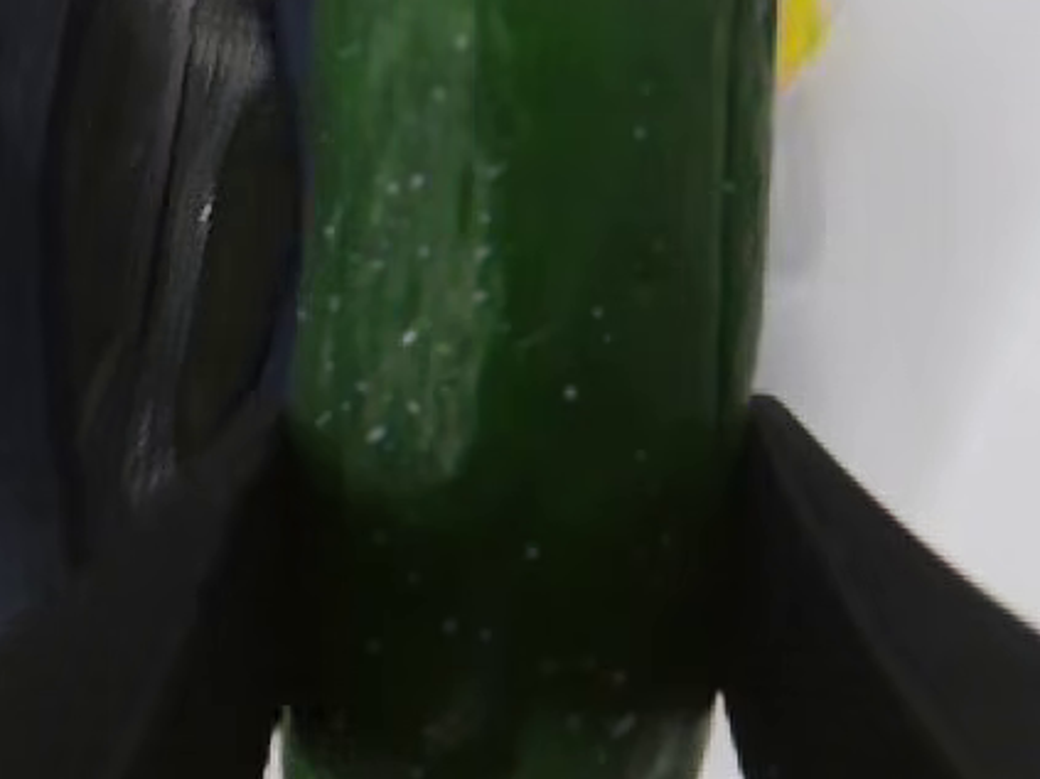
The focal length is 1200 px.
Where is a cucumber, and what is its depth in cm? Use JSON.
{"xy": [529, 296], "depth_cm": 9.6}
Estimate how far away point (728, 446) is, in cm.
10.5
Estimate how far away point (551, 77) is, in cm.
9.7
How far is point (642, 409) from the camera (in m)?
0.098
